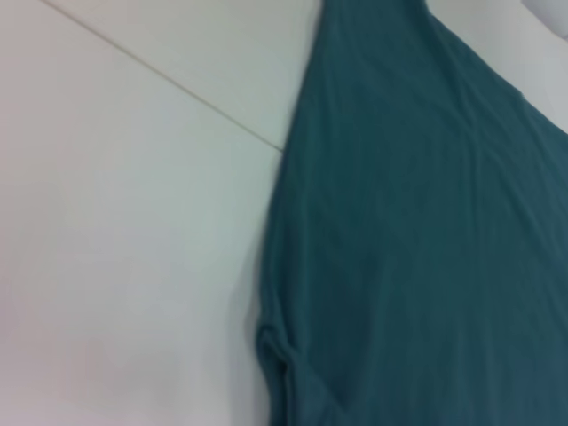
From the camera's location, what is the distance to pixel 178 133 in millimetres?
278

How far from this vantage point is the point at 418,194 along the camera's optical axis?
38.0 centimetres

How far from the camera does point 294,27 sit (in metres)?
0.391

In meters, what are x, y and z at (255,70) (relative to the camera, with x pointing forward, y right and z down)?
(0.341, -0.015, -0.092)

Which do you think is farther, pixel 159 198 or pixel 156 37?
pixel 156 37

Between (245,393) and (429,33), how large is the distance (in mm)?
403

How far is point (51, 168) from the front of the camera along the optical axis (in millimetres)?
226

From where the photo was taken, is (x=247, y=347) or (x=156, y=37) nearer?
(x=247, y=347)

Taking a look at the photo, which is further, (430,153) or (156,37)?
(430,153)

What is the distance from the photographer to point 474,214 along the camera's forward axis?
41.4 centimetres

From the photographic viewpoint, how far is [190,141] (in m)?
0.280

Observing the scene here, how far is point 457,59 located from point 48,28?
15.24 inches

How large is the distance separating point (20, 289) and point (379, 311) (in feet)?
0.595

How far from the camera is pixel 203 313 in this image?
0.781 feet

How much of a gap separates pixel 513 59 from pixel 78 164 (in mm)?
565

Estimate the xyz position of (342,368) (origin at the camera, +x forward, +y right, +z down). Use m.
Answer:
(0.261, 0.031, 0.073)

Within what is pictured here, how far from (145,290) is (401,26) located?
370 millimetres

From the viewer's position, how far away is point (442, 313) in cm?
33.2

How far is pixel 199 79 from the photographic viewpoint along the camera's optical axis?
30.6cm

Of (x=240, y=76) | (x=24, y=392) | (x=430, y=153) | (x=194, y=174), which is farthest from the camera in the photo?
(x=430, y=153)

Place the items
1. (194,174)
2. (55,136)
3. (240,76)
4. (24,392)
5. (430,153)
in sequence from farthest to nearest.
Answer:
1. (430,153)
2. (240,76)
3. (194,174)
4. (55,136)
5. (24,392)

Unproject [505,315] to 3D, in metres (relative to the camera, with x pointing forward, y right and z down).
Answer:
(0.373, 0.155, 0.068)

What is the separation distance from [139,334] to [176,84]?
0.141 meters
